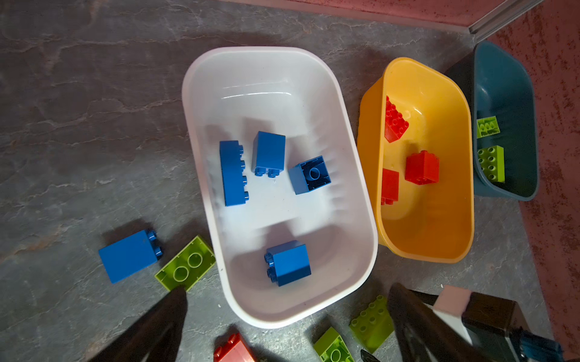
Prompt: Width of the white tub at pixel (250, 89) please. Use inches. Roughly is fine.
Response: 6in

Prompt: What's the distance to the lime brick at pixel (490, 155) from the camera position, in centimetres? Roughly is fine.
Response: 38cm

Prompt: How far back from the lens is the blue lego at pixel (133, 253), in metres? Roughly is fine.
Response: 0.19m

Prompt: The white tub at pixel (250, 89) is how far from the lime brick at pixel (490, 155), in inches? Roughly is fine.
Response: 17in

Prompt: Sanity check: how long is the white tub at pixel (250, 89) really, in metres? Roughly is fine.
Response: 0.24m

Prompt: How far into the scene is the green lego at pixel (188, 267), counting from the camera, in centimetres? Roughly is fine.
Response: 20cm

